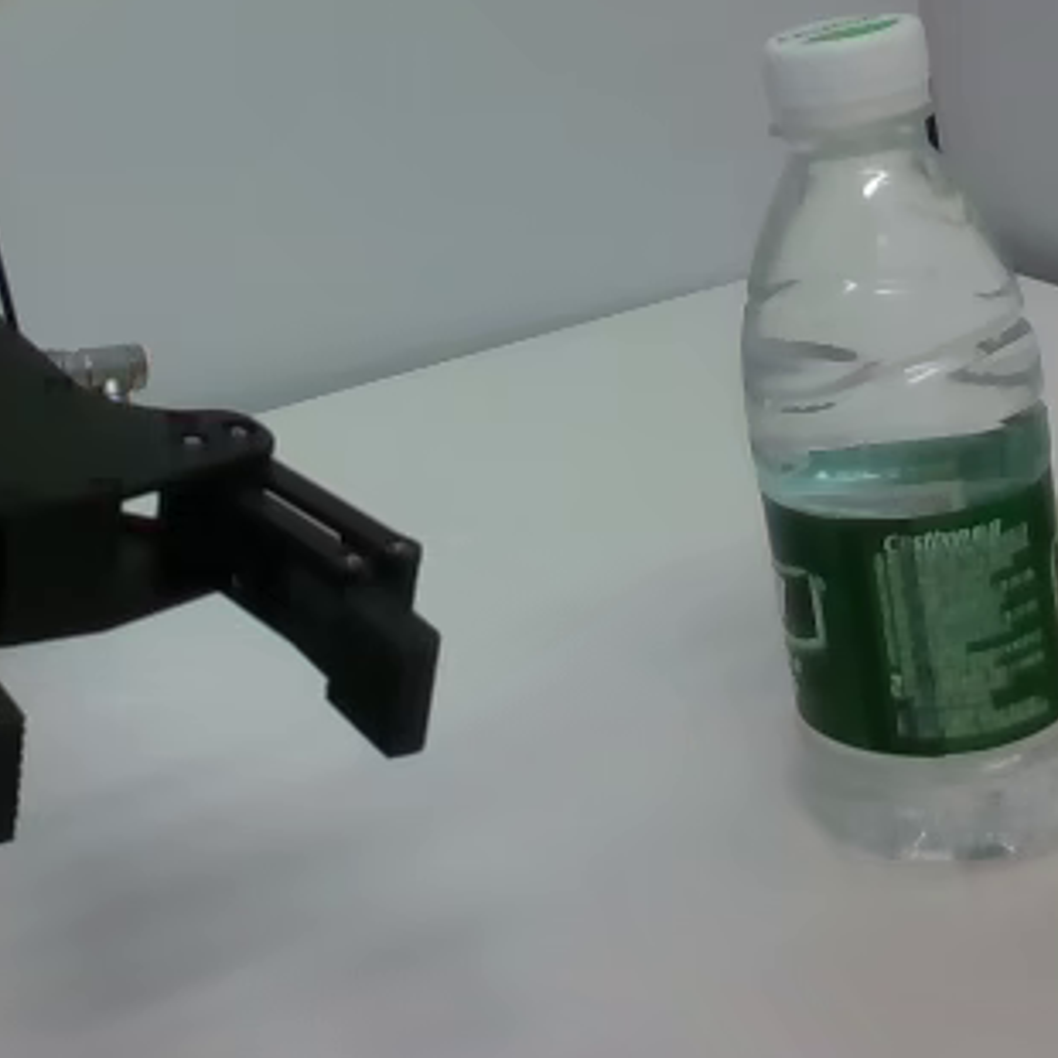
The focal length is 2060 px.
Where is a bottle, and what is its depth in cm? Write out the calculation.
Position in the image: (892, 353)
Edge pixels: (847, 18), (952, 858)
Span in pixels = √((952 − 847)² + (858 − 18)²) = 847 px
Actual span ≈ 17.5 cm
Depth = focal length × actual span / span in pixels = 2060 × 17.5 / 847 = 42.6 cm
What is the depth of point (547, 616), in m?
0.596
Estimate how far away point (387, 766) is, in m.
0.529
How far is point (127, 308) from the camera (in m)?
0.833
